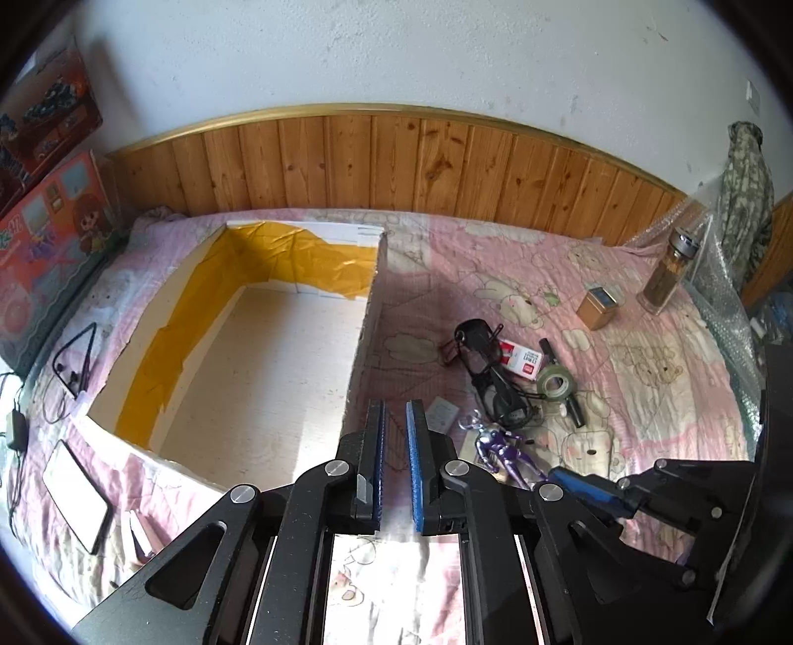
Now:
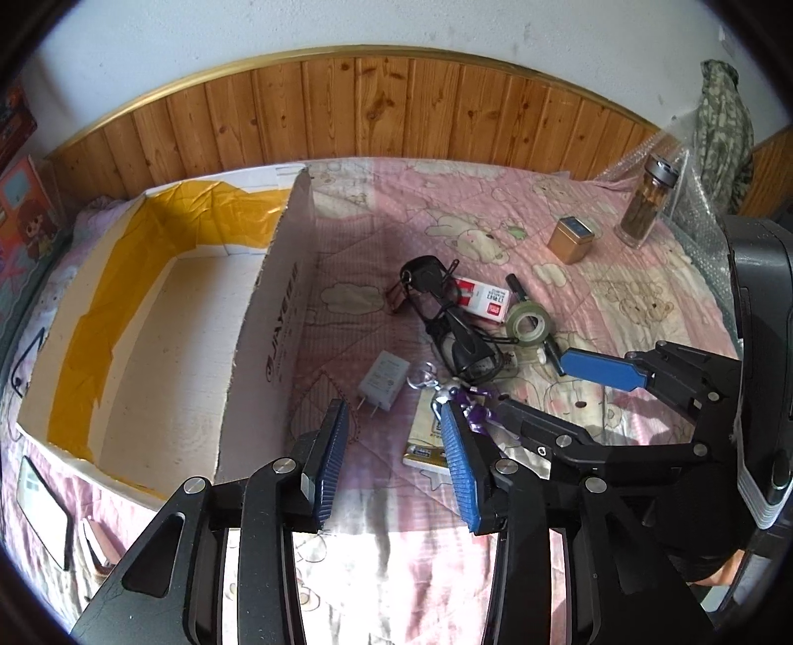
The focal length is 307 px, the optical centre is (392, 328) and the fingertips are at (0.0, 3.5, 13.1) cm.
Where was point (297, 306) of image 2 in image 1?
[370, 352]
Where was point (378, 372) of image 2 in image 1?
[433, 414]
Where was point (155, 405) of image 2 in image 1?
[223, 419]
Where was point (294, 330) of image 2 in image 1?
[366, 372]
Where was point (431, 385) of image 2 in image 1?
[476, 428]
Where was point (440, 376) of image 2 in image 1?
[483, 421]
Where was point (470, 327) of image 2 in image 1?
[508, 383]
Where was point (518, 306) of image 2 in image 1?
[548, 368]
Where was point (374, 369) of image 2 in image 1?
[430, 411]
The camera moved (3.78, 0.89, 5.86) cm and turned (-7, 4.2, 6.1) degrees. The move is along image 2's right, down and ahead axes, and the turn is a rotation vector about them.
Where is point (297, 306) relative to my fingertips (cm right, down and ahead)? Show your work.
In image 1: (370, 352)
Lens distortion: too large to triangulate
Estimated depth ~ 25.7 cm
Right of the camera ~ -8.2 cm
Down from the camera ~ -1.9 cm
From the fingertips = (right, down, depth) - fingertips = (-8.2, -1.9, 25.7) - (0.0, 3.5, 13.1) = (-8.2, -5.4, 12.6) cm
Between the fingers? no
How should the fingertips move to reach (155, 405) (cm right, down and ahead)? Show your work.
In image 1: (223, 419)
Lens distortion: too large to triangulate
Estimated depth ~ 23.1 cm
Right of the camera ~ -23.6 cm
Down from the camera ~ 7.7 cm
From the fingertips = (right, down, depth) - fingertips = (-23.6, 7.7, 23.1) - (0.0, 3.5, 13.1) = (-23.6, 4.2, 10.0) cm
Between the fingers? no
